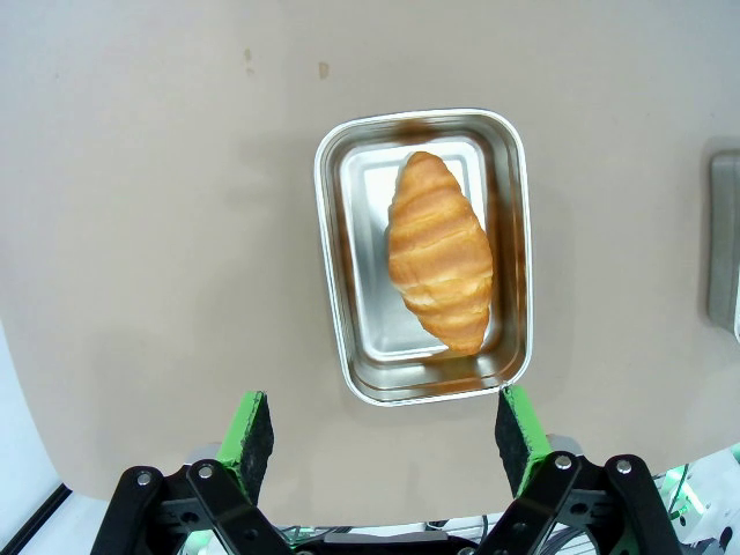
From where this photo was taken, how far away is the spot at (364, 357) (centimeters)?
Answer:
Approx. 31.7 cm.
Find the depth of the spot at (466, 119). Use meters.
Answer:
Approx. 0.240 m.
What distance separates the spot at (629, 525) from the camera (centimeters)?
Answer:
Approx. 6.9 cm.
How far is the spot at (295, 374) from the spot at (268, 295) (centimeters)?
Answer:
Approx. 6.8 cm.
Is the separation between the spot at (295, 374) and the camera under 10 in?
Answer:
No.
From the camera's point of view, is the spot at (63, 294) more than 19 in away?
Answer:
No.
